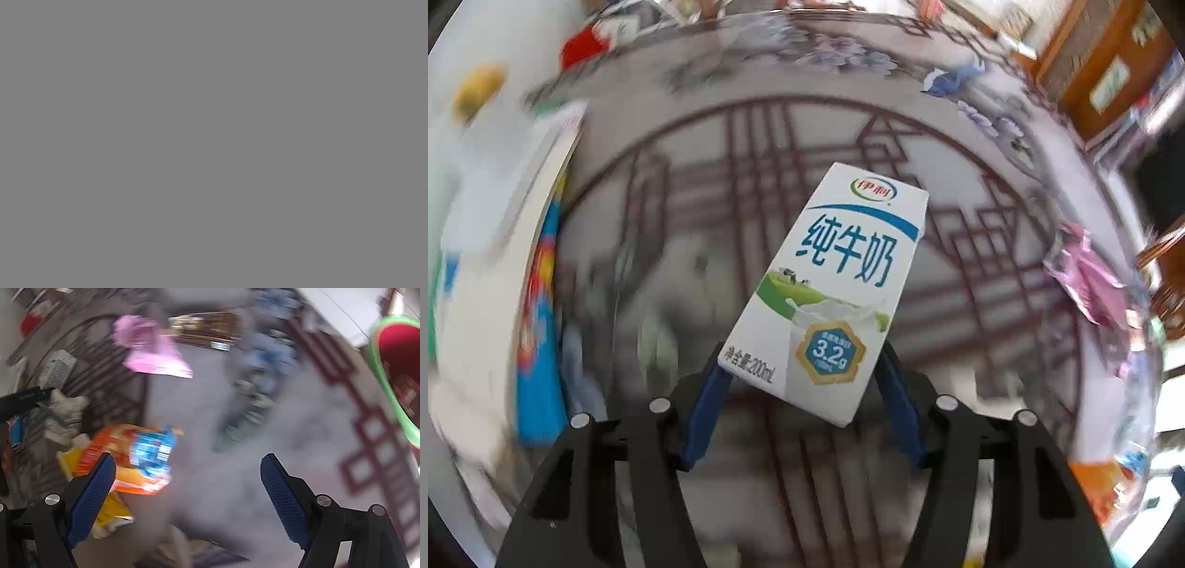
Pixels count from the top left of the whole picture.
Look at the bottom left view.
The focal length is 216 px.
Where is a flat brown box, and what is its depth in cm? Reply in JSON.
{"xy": [205, 329], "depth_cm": 24.8}
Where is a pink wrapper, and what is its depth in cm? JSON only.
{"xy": [149, 350], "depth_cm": 24.7}
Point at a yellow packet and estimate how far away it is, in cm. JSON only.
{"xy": [111, 507], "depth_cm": 21.2}
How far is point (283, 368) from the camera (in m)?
0.219
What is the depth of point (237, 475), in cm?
19.9
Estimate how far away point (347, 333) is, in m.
0.907
